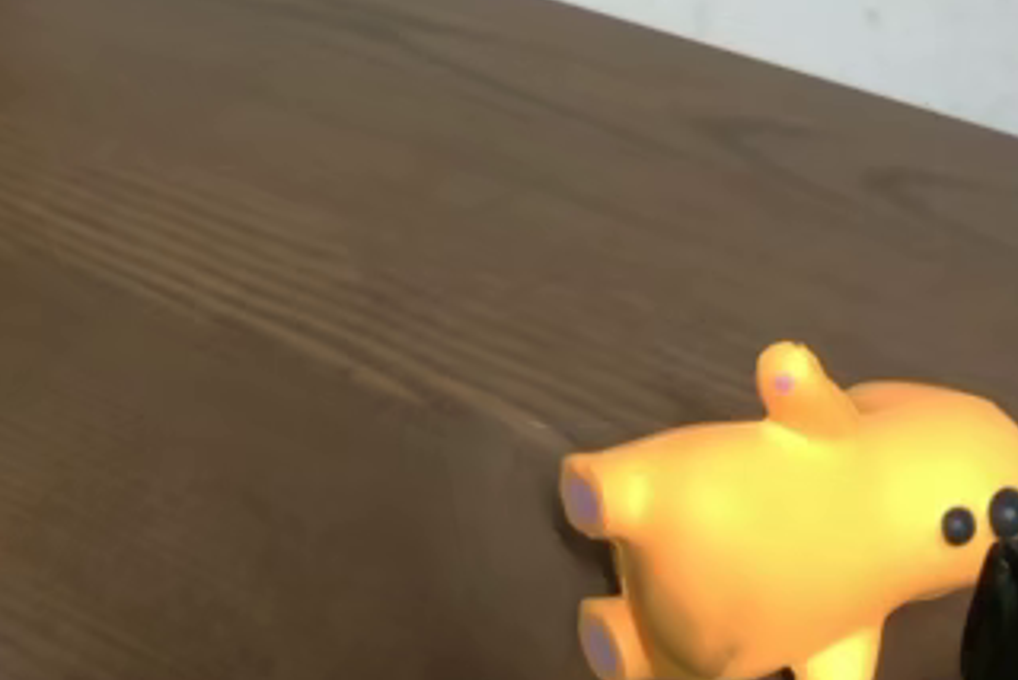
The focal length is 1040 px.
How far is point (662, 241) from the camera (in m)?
0.44
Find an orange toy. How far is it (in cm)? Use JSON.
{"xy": [802, 518], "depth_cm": 24.6}
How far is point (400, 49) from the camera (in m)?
0.55
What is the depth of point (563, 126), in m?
0.51
